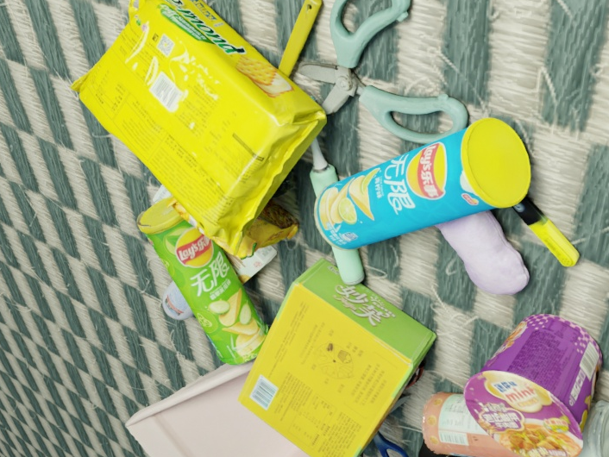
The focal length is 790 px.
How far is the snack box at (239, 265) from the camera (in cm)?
95.8
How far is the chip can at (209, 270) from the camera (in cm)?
94.0
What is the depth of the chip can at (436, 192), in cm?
68.8
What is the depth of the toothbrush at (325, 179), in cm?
80.0
